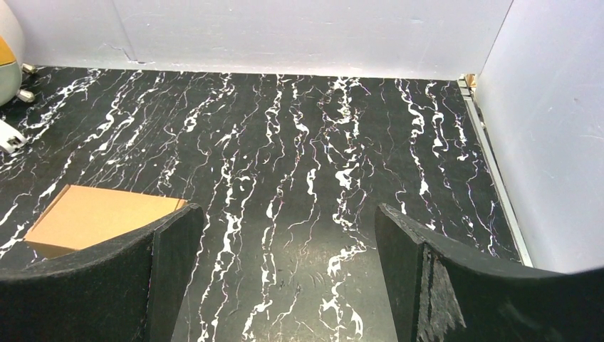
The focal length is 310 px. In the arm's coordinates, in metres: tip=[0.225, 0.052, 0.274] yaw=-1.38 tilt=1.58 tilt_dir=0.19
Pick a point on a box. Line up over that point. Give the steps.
Box: pixel (91, 214)
Spot straight below the gripper: (306, 340)
Error right in the image ≈ -0.281 m
Error up in the image ≈ 0.145 m
Image right, in the arm's axes = (cos(yaw), sin(yaw)) = (cos(-1.38), sin(-1.38)) = (0.190, -0.982)
Image up, in the arm's axes = (-sin(yaw), cos(yaw)) = (0.982, 0.190)
Move = error right · image right + error up · image up = -0.281 · (0.190, -0.982) + 0.145 · (0.982, 0.190) = (0.089, 0.303) m
Goal = tip + move = (0.225, 0.052) + (0.089, 0.303) = (0.314, 0.355) m
Distance to move = √(0.089² + 0.303²) = 0.316 m
Lined up before the move (within 0.02 m)? 0.316 ≥ 0.02, so no
